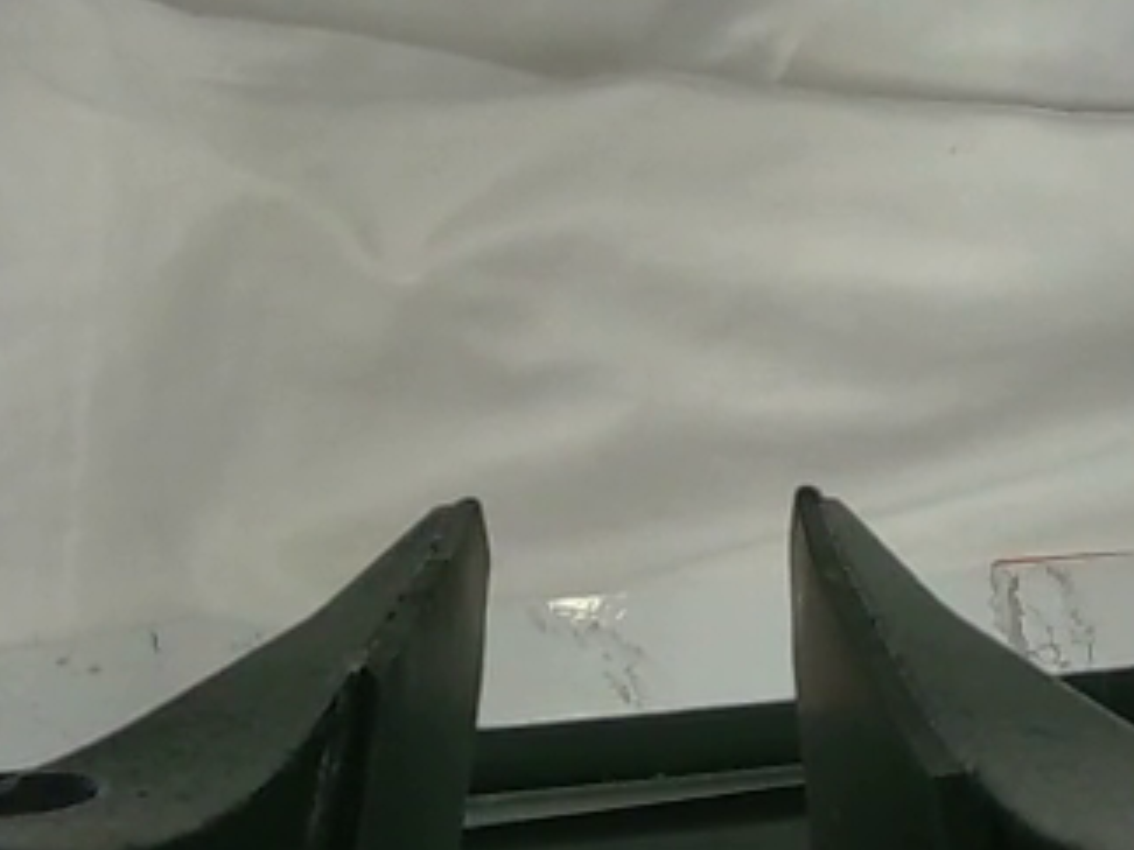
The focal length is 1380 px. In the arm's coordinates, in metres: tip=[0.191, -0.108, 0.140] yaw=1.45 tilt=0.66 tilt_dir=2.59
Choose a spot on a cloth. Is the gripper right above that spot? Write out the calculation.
Cloth: pixel (1034, 36)
Where the gripper would land: (433, 273)
Gap right in the picture ≈ 0.131 m
Gap up in the picture ≈ 0.042 m
Picture right, in the arm's axes = (cos(yaw), sin(yaw)) = (cos(1.45), sin(1.45)) = (0.121, 0.993)
Picture up, in the arm's axes = (-sin(yaw), cos(yaw)) = (-0.993, 0.121)
Move = gap right × picture right + gap up × picture up = 0.131 × (0.121, 0.993) + 0.042 × (-0.993, 0.121) = (-0.026, 0.135) m
New position = tip + move = (0.191, -0.108) + (-0.026, 0.135) = (0.165, 0.027) m
Length of the move = √((-0.026)² + 0.135²) = 0.137 m
Lined up (within 0.02 m)? 0.137 ≥ 0.02, so no
